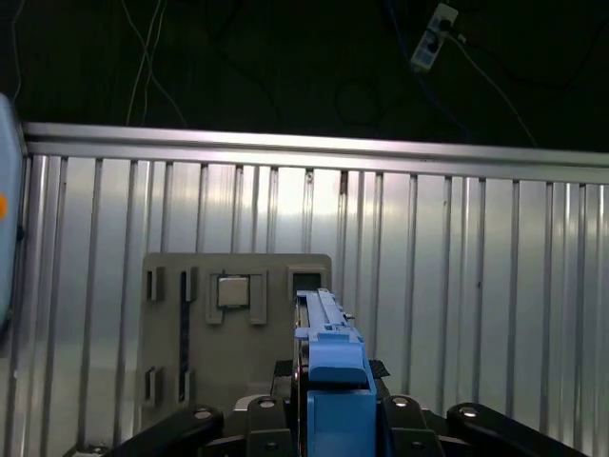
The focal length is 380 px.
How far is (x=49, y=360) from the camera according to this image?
41.8cm

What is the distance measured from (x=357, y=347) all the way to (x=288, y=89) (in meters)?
1.25

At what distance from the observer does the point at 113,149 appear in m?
0.43

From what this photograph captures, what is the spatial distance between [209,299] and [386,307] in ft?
0.65

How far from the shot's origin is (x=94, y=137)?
0.43 metres

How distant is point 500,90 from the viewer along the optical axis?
4.246 feet

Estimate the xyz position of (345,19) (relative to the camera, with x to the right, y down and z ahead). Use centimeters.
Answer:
(14.8, -72.4, 127.2)

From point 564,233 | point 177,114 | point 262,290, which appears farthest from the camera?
point 177,114

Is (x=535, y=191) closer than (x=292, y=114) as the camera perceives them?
Yes

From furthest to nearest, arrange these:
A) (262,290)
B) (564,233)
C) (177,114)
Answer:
1. (177,114)
2. (564,233)
3. (262,290)

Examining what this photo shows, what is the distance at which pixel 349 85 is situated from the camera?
126.8 cm

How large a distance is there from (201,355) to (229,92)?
1.05 meters

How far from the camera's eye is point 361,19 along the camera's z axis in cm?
127.3

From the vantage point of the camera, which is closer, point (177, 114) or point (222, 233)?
point (222, 233)

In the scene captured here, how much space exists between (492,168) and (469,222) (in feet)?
0.22

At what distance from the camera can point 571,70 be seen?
130.8 cm

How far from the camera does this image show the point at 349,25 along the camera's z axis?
4.174 ft

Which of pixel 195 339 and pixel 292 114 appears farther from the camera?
pixel 292 114

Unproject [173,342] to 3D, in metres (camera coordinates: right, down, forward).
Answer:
(-0.141, 0.120, 0.412)

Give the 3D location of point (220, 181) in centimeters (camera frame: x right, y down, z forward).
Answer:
(-9.3, -5.8, 43.0)

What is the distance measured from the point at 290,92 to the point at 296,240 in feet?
3.15

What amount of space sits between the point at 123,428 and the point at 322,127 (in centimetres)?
105.3

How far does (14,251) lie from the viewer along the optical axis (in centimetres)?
39.8
